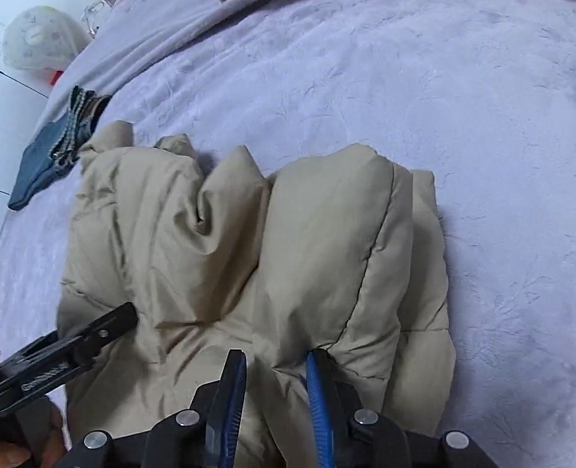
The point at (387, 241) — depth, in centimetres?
About 11.5 cm.

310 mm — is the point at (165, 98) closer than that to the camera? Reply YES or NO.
NO

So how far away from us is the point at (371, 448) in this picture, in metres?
I'd say 0.060 m.

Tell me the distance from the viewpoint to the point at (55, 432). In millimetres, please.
It's 142 mm away.

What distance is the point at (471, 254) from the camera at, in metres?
That's 0.191 m.

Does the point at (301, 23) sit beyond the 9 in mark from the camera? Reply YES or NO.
YES

